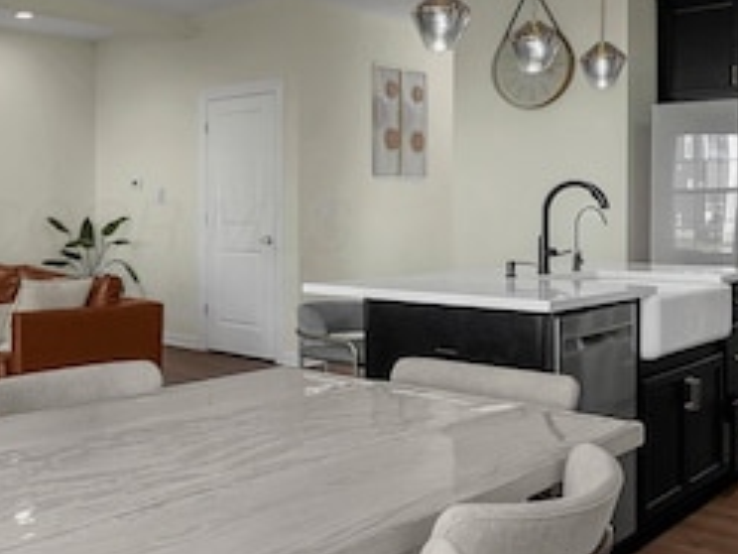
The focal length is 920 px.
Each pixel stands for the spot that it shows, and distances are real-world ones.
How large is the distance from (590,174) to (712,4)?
1153mm

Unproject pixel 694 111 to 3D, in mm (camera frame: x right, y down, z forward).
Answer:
(1723, -929, 5578)

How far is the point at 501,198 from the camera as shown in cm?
622

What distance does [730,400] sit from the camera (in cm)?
420

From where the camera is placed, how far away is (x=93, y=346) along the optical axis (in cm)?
482

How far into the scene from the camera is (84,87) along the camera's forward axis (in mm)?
8018

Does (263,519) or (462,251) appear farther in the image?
(462,251)

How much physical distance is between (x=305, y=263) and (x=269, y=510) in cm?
559

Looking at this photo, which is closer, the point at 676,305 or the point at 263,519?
the point at 263,519

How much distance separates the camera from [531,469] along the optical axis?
163cm

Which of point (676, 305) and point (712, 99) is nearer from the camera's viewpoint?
point (676, 305)

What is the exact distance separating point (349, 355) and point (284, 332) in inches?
98.5

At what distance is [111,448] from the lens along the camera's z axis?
5.17 feet

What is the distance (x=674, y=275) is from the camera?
4.29m

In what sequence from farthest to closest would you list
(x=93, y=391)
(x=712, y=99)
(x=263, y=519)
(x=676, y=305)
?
(x=712, y=99), (x=676, y=305), (x=93, y=391), (x=263, y=519)

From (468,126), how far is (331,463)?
4965 millimetres

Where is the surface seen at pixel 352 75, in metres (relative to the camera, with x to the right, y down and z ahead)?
(-0.17, -1.59, 7.35)

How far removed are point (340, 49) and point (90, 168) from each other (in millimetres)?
2610

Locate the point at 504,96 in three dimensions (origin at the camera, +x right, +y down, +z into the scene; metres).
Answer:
(0.80, -1.15, 6.12)

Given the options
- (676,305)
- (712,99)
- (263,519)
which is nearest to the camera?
(263,519)

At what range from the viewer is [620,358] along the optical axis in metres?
3.33

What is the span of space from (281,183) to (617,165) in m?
2.34

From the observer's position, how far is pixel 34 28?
7.33 metres
